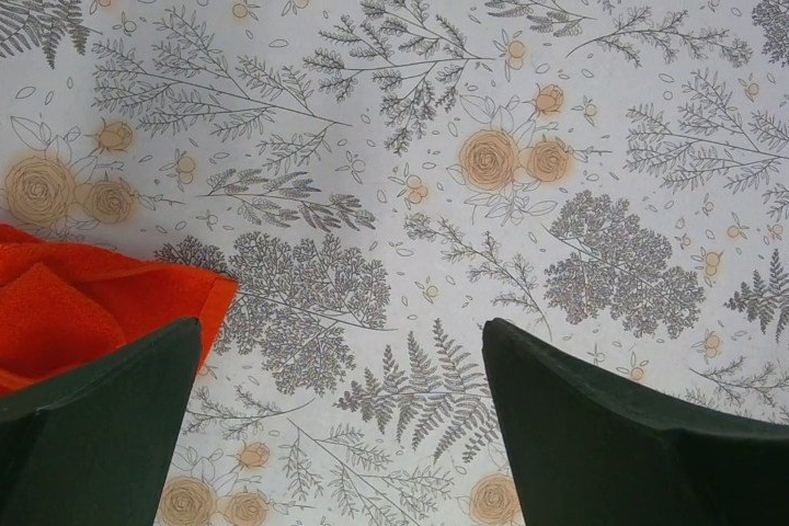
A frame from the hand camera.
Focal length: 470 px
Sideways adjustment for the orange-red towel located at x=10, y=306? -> left by 6.7 in
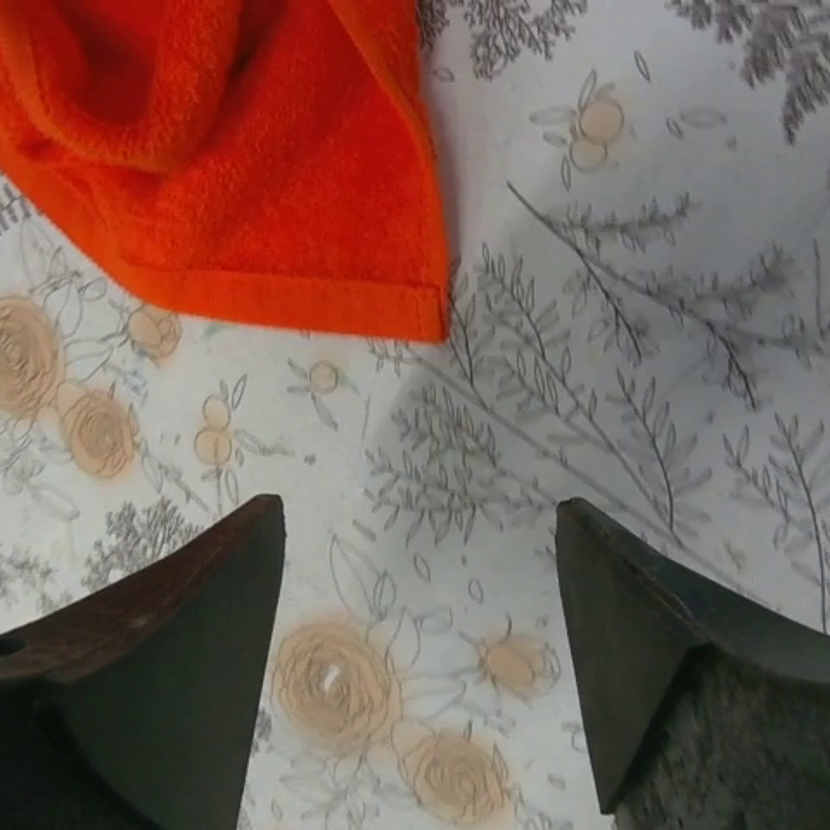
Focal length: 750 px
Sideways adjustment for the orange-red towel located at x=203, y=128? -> left by 1.9 in
